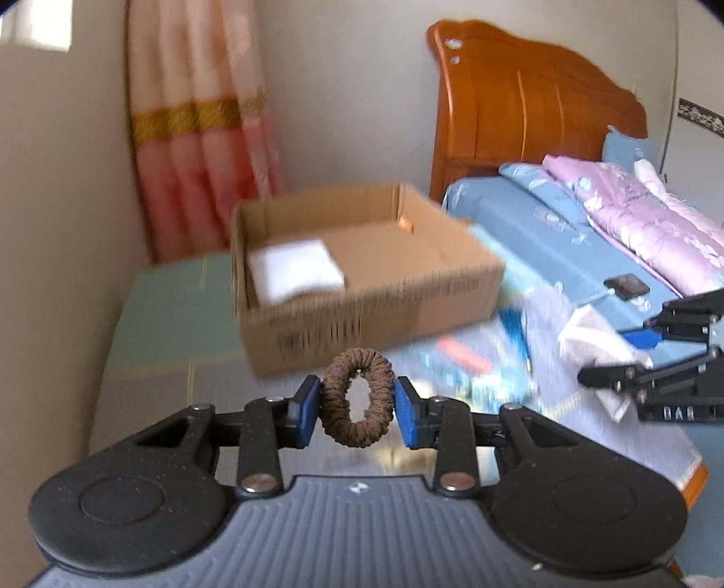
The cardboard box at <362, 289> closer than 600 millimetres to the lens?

yes

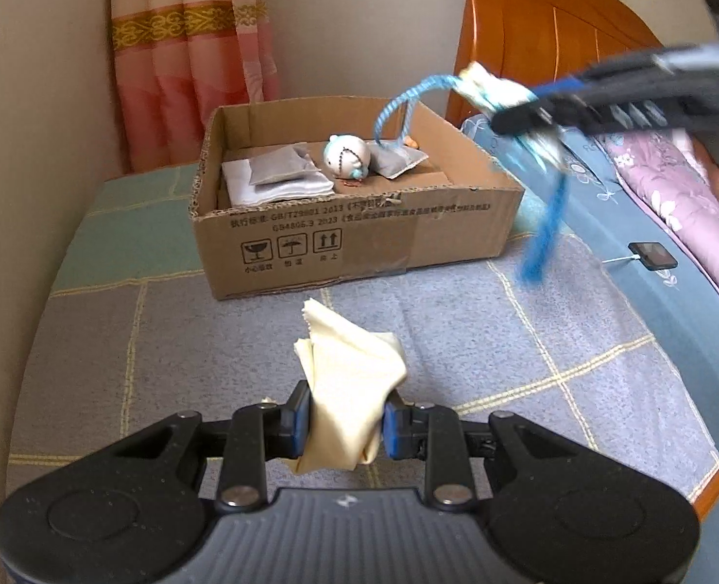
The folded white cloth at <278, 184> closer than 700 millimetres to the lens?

yes

